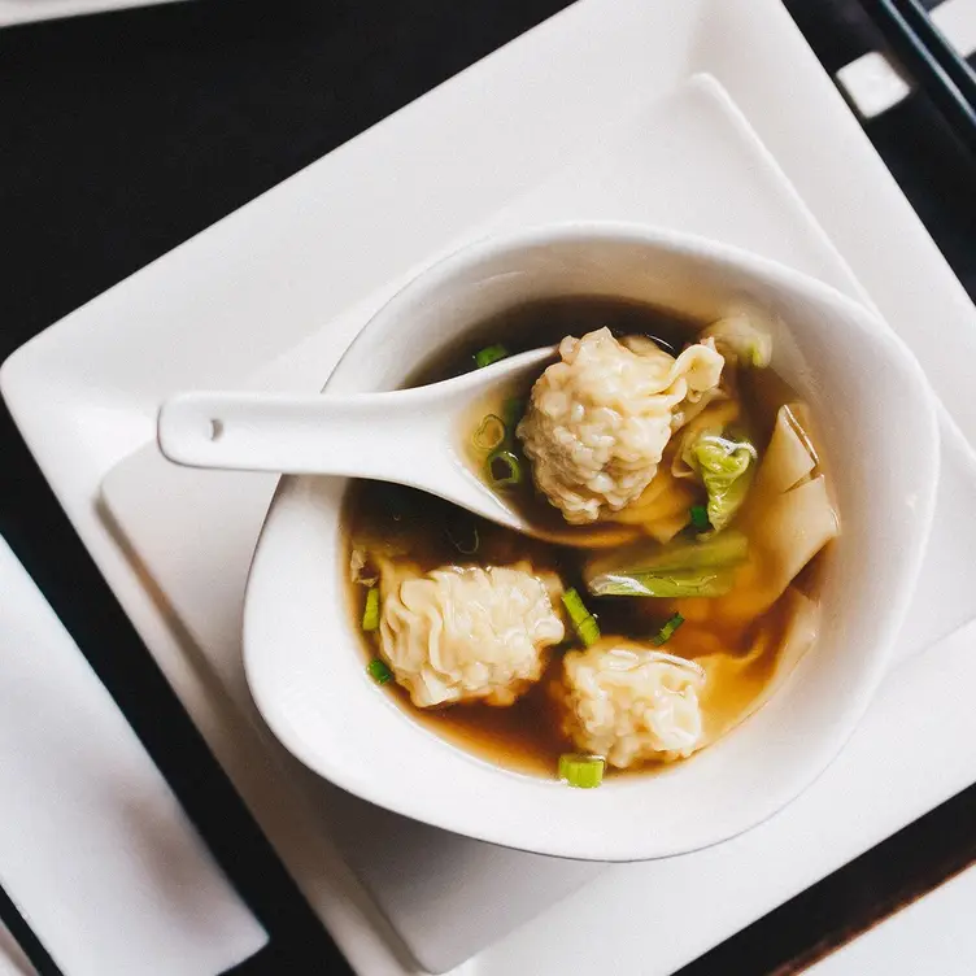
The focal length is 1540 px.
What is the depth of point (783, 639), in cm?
41.0
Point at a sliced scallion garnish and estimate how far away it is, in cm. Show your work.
Position in the image: (580, 618)
Edge pixels: (567, 589), (593, 643)
Size in the image = sqrt((593 - 567)^2 + (643 - 589)^2) = 60 px
Real size: about 1.6 cm
Depth = focal length * real size / size in the image = 1540 * 1.6 / 60 = 41.1 cm
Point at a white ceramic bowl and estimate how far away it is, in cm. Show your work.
Position in the image: (753, 753)
Edge pixels: (301, 758), (909, 358)
Size in the image = sqrt((909 - 301)^2 + (758 - 358)^2) = 728 px
Real size: about 17.3 cm
Depth = focal length * real size / size in the image = 1540 * 17.3 / 728 = 36.6 cm
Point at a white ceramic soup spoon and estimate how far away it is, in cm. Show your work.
Position in the image: (367, 440)
Edge pixels: (161, 417), (628, 530)
Size in the image = sqrt((628 - 161)^2 + (530 - 417)^2) = 480 px
Real size: about 11.2 cm
Depth = focal length * real size / size in the image = 1540 * 11.2 / 480 = 35.9 cm
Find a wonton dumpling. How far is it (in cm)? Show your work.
Position in the image: (609, 419)
Edge pixels: (541, 489), (697, 344)
Size in the image = sqrt((697 - 541)^2 + (489 - 344)^2) = 213 px
Real size: about 5.3 cm
Depth = focal length * real size / size in the image = 1540 * 5.3 / 213 = 38.3 cm
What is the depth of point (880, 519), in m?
0.37
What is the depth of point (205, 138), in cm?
48.7
